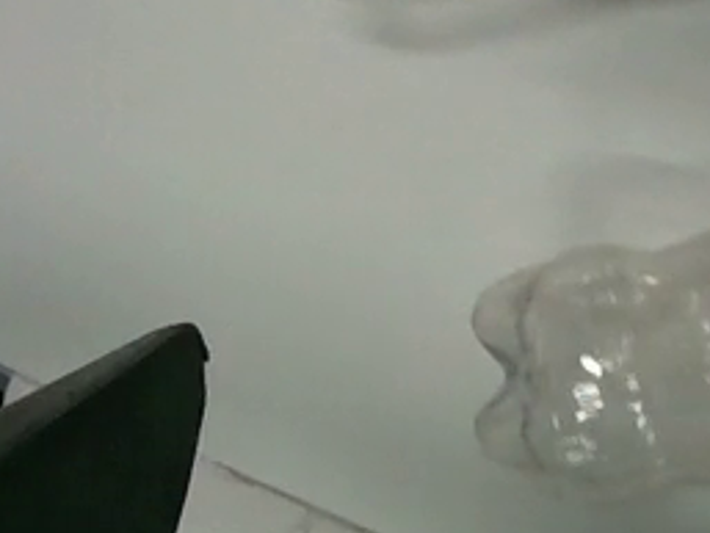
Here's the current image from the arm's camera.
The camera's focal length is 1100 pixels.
The range from the camera to the spot at (352, 434) is 36.0 centimetres.
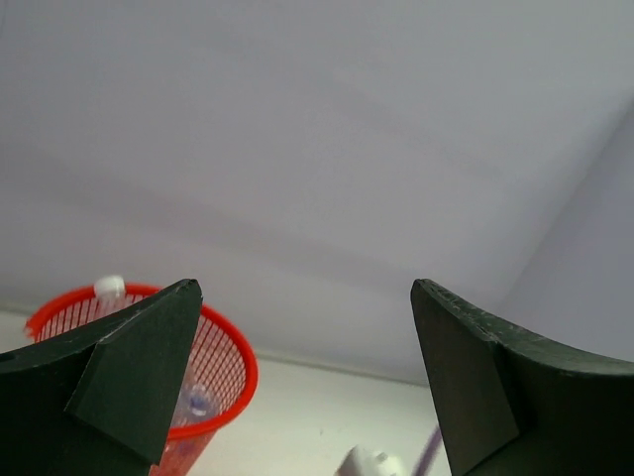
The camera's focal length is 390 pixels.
The range from the camera to the spot at (562, 251) is 95.9 centimetres.
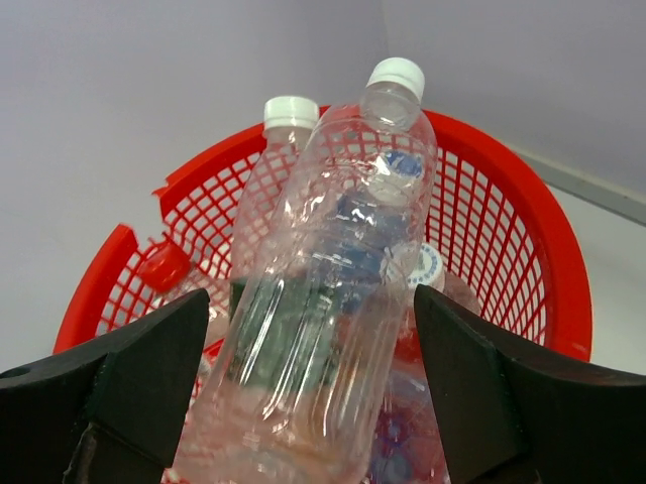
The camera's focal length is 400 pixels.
The range from the camera to the spot at (66, 261) is 43.1 centimetres.
